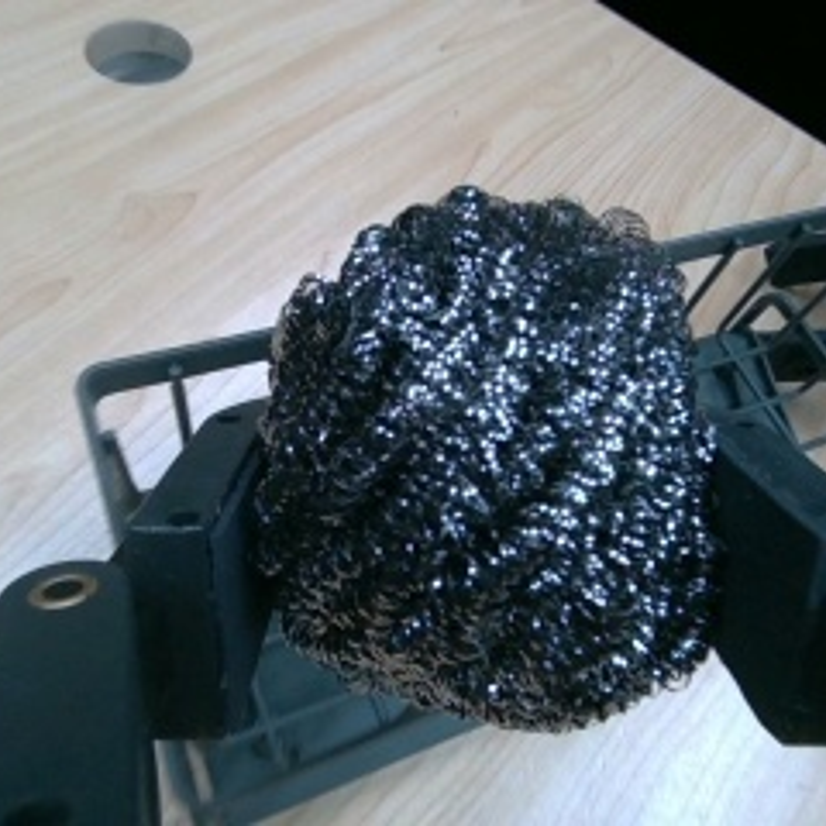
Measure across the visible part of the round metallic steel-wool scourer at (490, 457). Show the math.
Physical span ~ 4.8 cm
Edges: (265, 445), (708, 469)
Apparent span = sqrt((708 - 265)**2 + (469 - 445)**2) = 444 px
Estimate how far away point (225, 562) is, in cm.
7.5
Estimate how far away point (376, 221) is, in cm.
32.8
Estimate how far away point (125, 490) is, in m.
0.152
